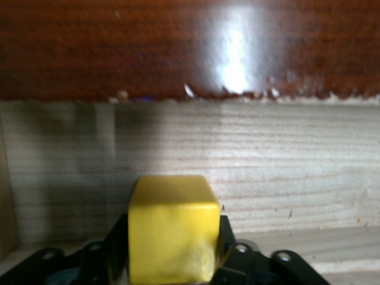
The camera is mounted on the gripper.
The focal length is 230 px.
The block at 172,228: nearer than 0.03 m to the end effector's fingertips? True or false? false
